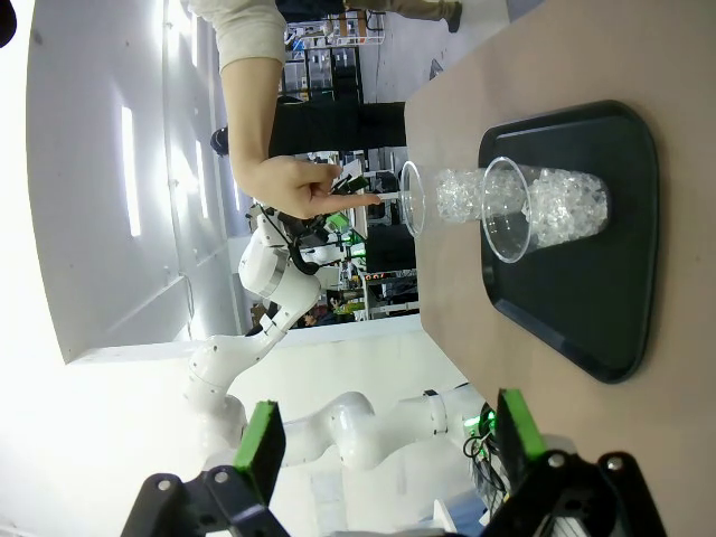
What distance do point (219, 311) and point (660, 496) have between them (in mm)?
5519

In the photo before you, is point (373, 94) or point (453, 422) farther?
point (373, 94)

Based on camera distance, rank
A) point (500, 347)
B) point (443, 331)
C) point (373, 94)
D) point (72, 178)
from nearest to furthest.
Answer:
point (500, 347) → point (443, 331) → point (72, 178) → point (373, 94)

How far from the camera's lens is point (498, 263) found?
0.574m

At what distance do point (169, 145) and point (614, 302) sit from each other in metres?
4.520

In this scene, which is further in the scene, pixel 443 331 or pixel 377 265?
pixel 377 265

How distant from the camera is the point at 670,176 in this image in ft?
0.786

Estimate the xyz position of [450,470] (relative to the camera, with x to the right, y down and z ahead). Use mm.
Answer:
(534, 1083, 2096)

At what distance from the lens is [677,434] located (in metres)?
0.248

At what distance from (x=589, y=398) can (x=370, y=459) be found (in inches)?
20.55

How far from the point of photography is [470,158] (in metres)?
0.614

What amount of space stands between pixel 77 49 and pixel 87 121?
0.564 m

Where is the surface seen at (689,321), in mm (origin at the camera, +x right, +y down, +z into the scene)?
(262, 31, 238)

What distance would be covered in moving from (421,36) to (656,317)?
3.557 m

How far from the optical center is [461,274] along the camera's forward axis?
724 millimetres

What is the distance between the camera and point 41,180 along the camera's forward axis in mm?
1778

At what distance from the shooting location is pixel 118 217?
9.056 ft

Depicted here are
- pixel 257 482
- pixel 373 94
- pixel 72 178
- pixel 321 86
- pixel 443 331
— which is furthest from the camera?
pixel 321 86

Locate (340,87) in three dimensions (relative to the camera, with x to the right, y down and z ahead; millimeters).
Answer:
(-274, -3185, 6068)

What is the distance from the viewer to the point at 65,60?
6.211 feet

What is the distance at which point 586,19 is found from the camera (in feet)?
0.926

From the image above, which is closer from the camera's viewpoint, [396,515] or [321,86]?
[396,515]

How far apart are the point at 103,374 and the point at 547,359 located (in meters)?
2.050
